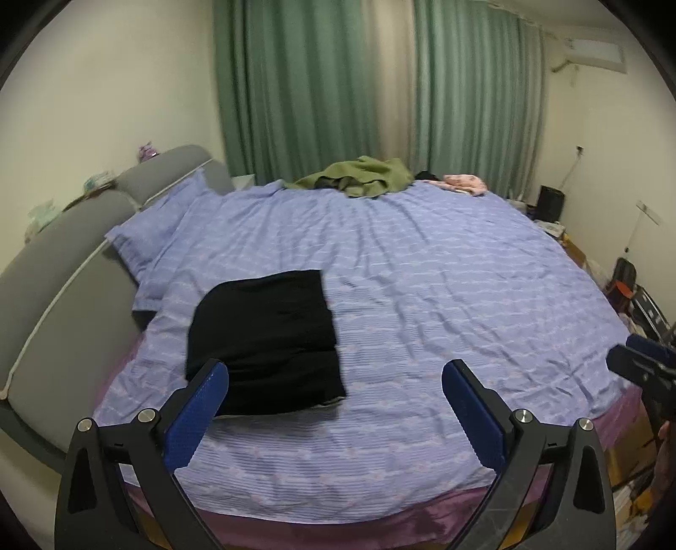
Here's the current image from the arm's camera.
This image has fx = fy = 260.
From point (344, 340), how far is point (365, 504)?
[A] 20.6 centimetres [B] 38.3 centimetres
B
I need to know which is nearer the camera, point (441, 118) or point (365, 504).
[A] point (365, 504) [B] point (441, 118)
A
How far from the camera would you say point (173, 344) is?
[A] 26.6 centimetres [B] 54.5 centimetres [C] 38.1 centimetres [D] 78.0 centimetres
B
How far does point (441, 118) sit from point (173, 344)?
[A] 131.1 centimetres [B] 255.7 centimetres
B
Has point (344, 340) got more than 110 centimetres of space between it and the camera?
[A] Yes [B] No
B
